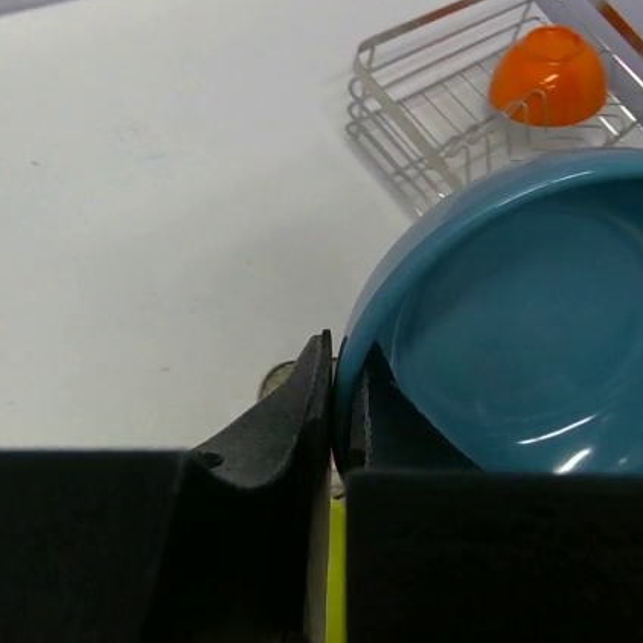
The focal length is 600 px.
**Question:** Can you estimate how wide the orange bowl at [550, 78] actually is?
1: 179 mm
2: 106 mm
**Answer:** 2

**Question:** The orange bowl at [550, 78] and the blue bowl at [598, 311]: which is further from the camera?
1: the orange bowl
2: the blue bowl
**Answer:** 1

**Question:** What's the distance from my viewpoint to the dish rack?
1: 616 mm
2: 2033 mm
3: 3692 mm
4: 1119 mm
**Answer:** 1

